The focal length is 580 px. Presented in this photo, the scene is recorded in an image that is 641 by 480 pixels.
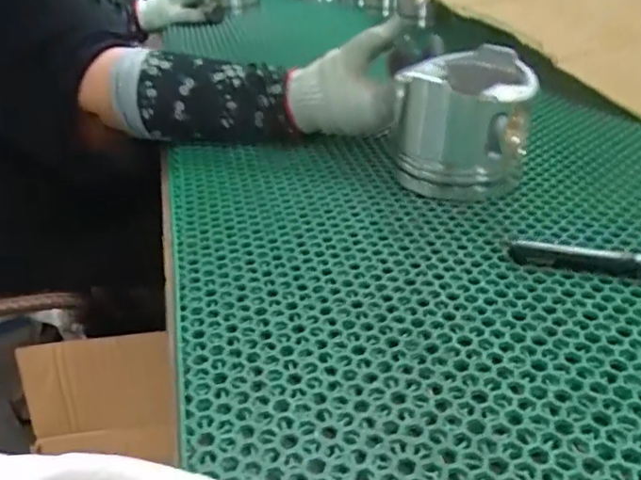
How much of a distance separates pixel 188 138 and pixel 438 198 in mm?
258

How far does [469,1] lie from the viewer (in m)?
0.801

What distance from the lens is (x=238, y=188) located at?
51.5 centimetres

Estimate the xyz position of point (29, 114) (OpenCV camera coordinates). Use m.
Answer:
(-0.292, -0.126, 0.577)

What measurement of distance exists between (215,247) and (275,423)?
17.6 centimetres

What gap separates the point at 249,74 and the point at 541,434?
38.1 centimetres

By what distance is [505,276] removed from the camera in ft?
1.286

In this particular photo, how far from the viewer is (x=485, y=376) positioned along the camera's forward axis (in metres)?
0.321

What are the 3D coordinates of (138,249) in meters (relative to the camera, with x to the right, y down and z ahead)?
(-0.273, 0.015, 0.865)

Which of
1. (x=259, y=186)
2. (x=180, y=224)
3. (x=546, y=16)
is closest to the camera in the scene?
(x=180, y=224)

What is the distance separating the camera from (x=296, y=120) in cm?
55.8

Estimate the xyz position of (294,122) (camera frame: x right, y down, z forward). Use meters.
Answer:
(-0.025, -0.114, 0.560)

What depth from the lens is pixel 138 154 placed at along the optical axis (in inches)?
24.11

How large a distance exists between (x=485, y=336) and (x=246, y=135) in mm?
306

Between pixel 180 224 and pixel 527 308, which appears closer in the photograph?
pixel 527 308

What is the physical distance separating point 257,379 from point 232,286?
3.45 inches

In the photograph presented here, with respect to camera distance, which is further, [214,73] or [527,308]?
[214,73]

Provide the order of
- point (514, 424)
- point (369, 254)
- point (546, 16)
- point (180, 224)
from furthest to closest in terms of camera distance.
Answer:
point (546, 16)
point (180, 224)
point (369, 254)
point (514, 424)

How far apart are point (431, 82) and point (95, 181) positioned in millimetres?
428

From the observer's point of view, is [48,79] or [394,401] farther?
[48,79]

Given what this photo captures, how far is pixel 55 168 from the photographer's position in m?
0.663

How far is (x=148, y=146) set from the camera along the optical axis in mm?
590

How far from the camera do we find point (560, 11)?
0.876 meters
